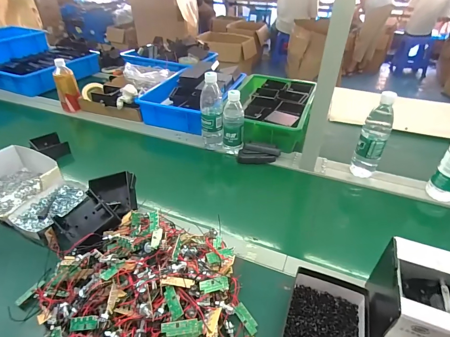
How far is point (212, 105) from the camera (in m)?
0.792
